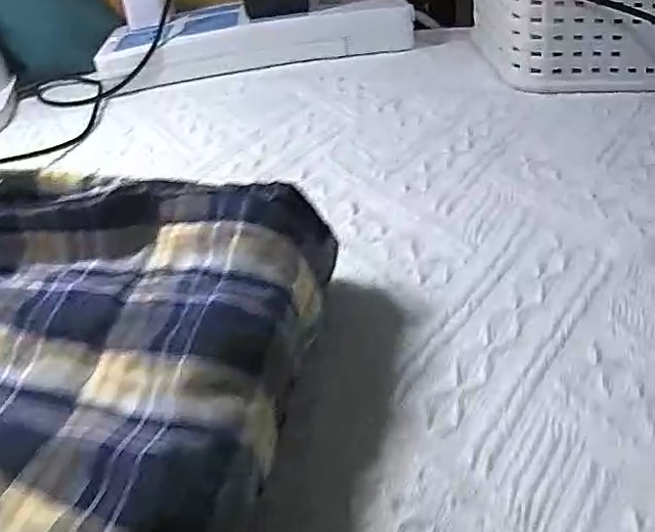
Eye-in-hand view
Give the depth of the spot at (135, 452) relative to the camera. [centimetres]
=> The camera is 13.1 cm from the spot at (135, 452).
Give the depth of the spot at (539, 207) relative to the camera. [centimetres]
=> The camera is 23.2 cm from the spot at (539, 207).
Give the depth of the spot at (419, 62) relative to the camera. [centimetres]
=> The camera is 34.4 cm from the spot at (419, 62).
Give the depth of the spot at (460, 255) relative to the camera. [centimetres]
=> The camera is 21.6 cm from the spot at (460, 255).
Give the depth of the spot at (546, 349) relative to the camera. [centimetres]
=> The camera is 17.8 cm from the spot at (546, 349).
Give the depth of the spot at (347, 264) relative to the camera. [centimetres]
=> The camera is 21.8 cm from the spot at (347, 264).
